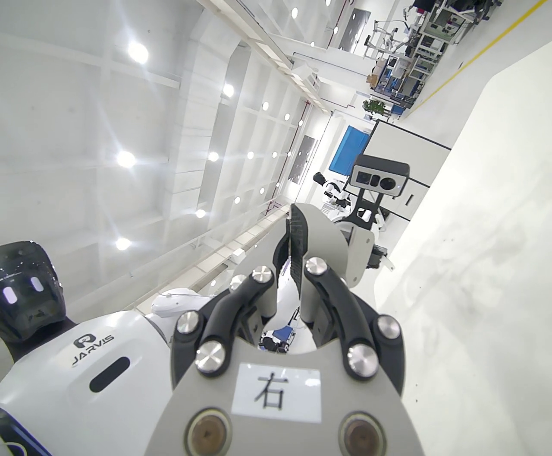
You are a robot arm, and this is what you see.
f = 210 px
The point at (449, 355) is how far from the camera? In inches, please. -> 9.5 in
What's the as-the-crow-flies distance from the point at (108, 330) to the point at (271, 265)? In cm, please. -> 48.6 cm
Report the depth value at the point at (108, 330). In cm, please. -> 38.8 cm
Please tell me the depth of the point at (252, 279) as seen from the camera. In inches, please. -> 3.3 in
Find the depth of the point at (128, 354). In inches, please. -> 14.7 in
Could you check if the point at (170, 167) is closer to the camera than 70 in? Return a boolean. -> false
